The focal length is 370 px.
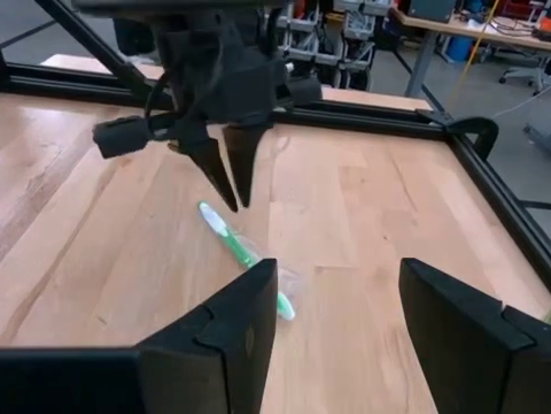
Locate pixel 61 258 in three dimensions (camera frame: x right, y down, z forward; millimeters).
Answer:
(-193, 46, 349)

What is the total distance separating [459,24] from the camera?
1.913 metres

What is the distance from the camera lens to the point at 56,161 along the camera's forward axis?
462 millimetres

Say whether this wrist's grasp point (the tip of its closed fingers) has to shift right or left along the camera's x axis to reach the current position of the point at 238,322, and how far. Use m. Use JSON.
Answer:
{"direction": "left", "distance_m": 0.025}

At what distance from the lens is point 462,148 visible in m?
0.571

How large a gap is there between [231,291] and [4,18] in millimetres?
4307

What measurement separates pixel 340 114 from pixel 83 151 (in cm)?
38.6

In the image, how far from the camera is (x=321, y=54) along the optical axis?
6.747 feet

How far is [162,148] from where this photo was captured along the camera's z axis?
510mm

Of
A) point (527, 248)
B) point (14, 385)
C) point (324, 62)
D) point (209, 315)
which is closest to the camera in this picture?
point (14, 385)

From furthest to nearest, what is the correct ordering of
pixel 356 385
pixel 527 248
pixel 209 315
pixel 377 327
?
pixel 527 248 > pixel 377 327 > pixel 356 385 > pixel 209 315

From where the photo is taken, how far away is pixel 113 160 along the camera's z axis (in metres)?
0.476

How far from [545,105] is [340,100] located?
367.7cm

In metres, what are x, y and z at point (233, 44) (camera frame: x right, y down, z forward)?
(-0.026, -0.103, 0.236)

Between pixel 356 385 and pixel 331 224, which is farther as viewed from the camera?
pixel 331 224

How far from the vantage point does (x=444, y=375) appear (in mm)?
77

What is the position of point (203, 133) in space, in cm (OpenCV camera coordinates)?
(-5.4, -5.5, 28.6)

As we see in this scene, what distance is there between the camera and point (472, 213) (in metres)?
0.463

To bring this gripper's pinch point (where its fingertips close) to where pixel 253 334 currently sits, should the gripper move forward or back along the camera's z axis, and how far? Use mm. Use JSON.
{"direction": "back", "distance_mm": 33}

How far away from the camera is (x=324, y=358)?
0.958ft

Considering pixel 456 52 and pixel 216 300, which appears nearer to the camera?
pixel 216 300

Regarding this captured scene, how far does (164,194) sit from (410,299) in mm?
377

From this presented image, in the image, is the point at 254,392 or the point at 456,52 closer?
the point at 254,392

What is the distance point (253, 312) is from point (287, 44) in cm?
216.7

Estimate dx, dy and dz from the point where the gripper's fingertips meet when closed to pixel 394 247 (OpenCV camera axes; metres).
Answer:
(0.112, 0.026, 0.291)

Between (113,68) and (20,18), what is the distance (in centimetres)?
374.3

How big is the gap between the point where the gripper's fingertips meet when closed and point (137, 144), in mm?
200
